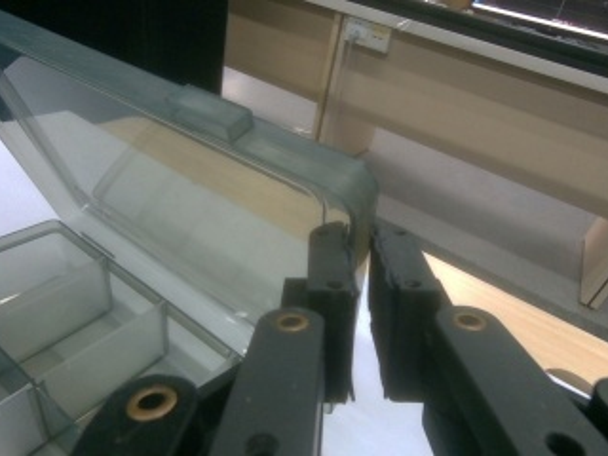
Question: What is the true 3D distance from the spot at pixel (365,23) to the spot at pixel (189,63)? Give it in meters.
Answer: 0.64 metres

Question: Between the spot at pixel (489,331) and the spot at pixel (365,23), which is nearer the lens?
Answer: The spot at pixel (489,331)

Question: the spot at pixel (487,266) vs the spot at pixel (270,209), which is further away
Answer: The spot at pixel (487,266)

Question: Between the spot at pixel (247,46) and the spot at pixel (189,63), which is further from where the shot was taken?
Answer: The spot at pixel (247,46)

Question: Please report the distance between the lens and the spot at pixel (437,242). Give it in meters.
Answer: 1.64 metres

